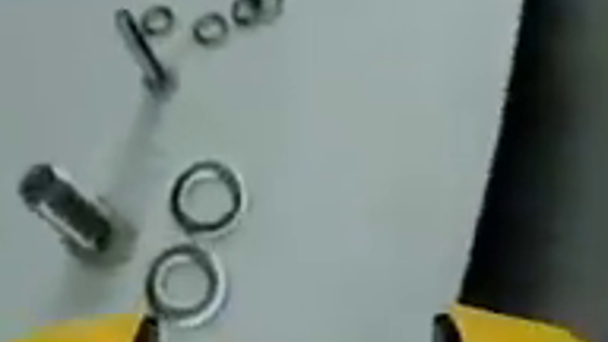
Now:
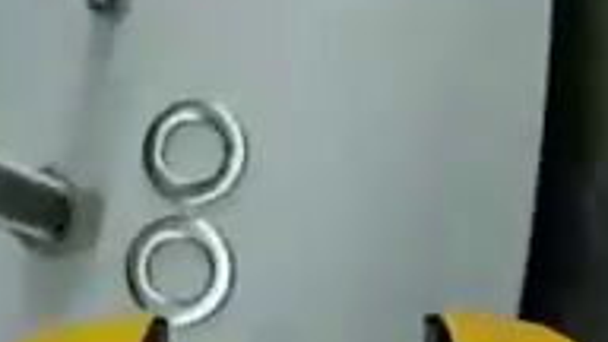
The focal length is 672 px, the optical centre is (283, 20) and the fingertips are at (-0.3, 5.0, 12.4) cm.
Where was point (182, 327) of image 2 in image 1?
[184, 330]
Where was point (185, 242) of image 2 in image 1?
[194, 265]
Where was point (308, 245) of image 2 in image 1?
[289, 277]
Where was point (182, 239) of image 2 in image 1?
[192, 262]
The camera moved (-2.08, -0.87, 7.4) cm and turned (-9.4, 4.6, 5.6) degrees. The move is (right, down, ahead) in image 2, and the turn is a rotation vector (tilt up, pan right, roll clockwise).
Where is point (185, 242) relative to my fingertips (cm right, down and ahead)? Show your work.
In image 1: (194, 265)
Lens distortion: too large to triangulate
Depth by eye ≈ 21.6 cm
Right of the camera ≈ -3.3 cm
Down from the camera ≈ 7.5 cm
From the fingertips = (right, down, depth) − fingertips = (-3.3, 7.5, 21.6) − (-0.3, 5.0, 12.4) = (-3.0, 2.5, 9.2) cm
Between the fingers? no
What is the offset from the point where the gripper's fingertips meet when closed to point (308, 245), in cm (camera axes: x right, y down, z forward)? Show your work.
In image 1: (289, 277)
Lens distortion: too large to triangulate
Depth by eye ≈ 21.2 cm
Right of the camera ≈ 0.8 cm
Down from the camera ≈ 7.4 cm
From the fingertips = (right, down, depth) − fingertips = (0.8, 7.4, 21.2) − (-0.3, 5.0, 12.4) = (1.1, 2.4, 8.8) cm
Between the fingers? no
